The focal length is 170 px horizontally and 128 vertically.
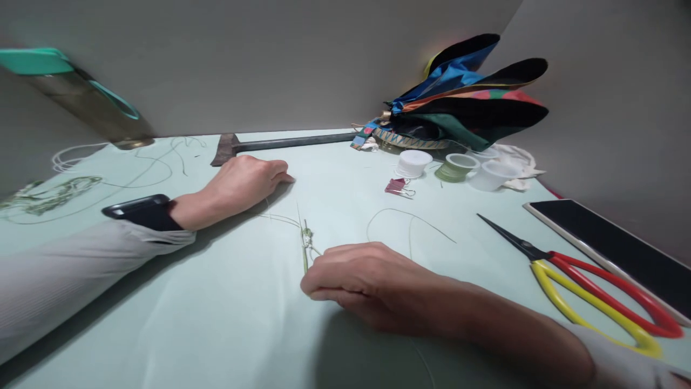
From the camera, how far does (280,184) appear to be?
0.874 ft

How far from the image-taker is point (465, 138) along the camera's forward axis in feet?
0.879

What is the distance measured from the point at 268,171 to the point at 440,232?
229mm

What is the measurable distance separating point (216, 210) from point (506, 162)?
0.475 meters

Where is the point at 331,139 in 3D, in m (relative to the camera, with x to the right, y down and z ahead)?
(-0.012, -0.156, 0.367)

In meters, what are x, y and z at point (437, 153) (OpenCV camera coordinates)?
(0.195, -0.105, 0.330)

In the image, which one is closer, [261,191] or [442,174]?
[261,191]

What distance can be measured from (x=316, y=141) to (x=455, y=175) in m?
0.272

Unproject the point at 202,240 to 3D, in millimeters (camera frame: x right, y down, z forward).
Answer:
(-156, 72, 198)

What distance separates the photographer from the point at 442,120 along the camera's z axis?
10.07 inches

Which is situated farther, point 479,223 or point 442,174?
point 442,174

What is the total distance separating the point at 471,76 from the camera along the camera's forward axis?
280 millimetres

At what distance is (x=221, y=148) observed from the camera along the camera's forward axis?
321mm

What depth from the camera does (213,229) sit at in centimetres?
20.9

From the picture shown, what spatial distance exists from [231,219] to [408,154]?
0.935 ft

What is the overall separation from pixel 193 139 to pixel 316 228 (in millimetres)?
405

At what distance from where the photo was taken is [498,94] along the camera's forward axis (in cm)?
22.7

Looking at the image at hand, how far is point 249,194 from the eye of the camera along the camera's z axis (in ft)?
0.635

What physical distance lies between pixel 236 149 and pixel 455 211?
1.309 ft

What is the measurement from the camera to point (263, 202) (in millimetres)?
238
